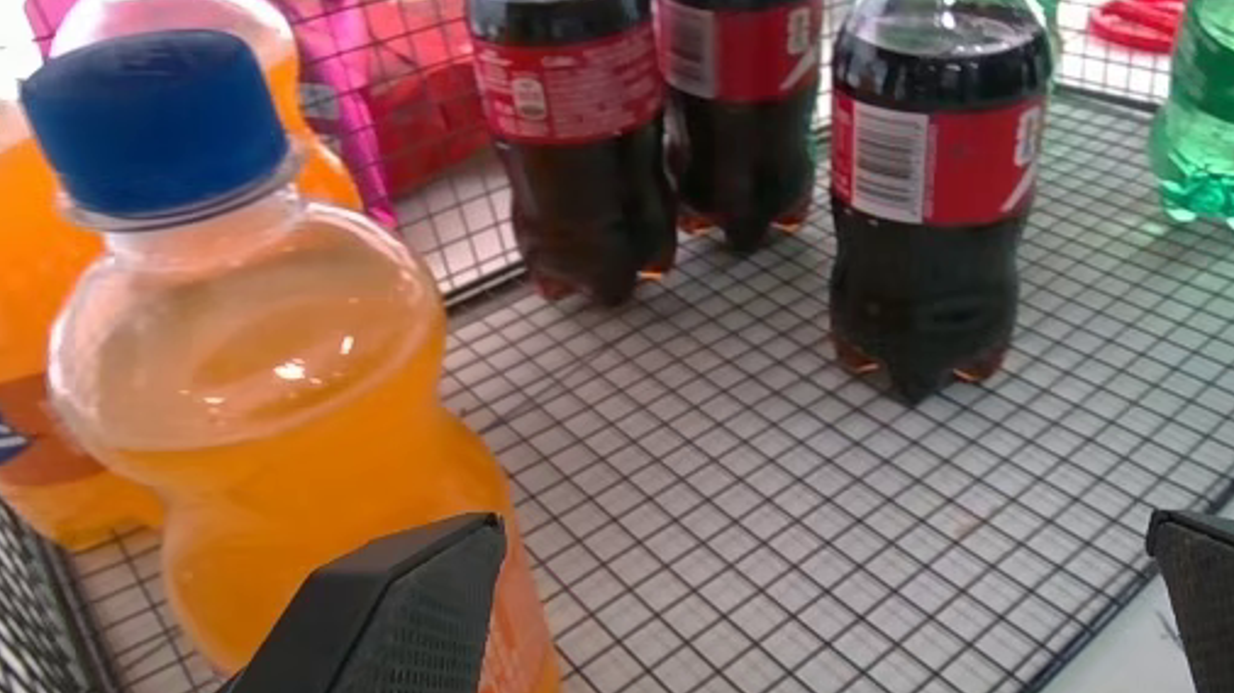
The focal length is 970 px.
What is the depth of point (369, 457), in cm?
15.1
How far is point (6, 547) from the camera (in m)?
0.28
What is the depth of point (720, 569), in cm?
26.9
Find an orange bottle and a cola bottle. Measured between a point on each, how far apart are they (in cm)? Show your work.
Orange bottle: at (247, 347), depth ≈ 13.7 cm
Cola bottle: at (942, 62), depth ≈ 25.0 cm
Gap in the image plane ≈ 15.1 cm
Depth gap = 25.0 − 13.7 = 11.3 cm
Straight-line distance = √(gap in the image plane² + depth gap²) = √(15.1² + 11.3²) = 18.9 cm
